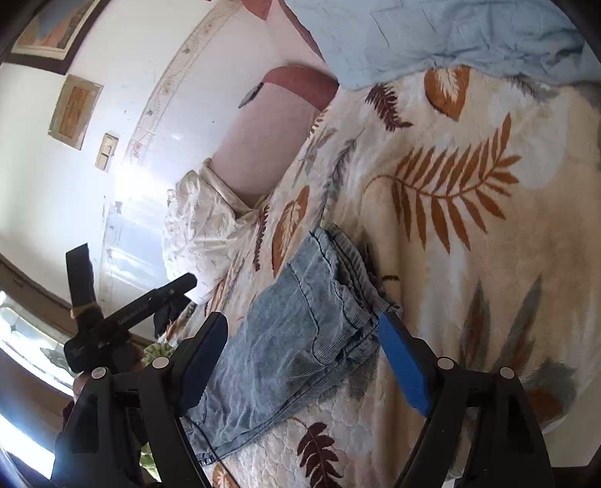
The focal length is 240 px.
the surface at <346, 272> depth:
20.5 cm
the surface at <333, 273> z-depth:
21.3 cm
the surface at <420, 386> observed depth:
6.1 cm
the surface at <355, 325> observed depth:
16.6 cm
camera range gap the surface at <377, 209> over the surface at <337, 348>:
4.3 cm
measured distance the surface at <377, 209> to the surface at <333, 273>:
7.4 cm
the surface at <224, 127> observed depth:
82.2 cm
